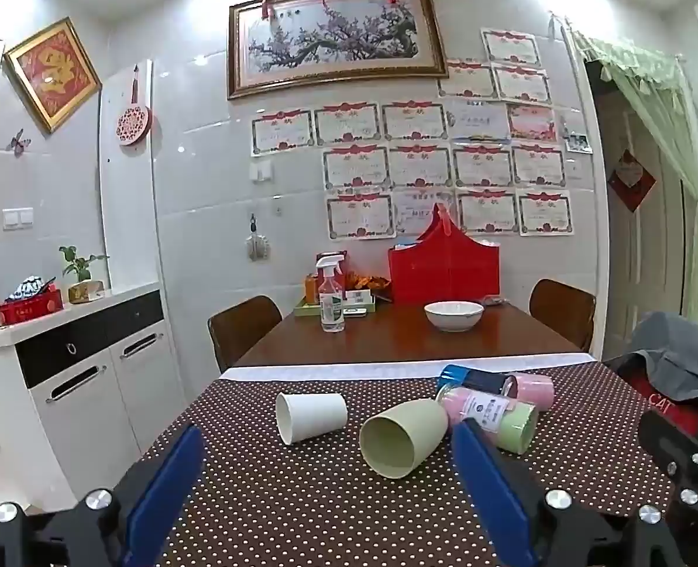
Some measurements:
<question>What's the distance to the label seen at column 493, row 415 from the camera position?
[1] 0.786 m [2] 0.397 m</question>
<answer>2</answer>
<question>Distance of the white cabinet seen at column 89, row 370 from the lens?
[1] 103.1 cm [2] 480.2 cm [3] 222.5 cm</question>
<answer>1</answer>
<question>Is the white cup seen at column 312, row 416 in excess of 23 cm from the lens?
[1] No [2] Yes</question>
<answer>2</answer>
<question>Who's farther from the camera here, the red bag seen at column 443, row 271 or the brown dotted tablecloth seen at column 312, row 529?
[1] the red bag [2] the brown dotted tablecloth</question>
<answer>1</answer>
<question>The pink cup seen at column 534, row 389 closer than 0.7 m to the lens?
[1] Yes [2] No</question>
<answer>1</answer>
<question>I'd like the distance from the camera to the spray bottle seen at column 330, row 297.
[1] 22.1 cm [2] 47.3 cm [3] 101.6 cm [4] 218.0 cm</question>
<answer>3</answer>
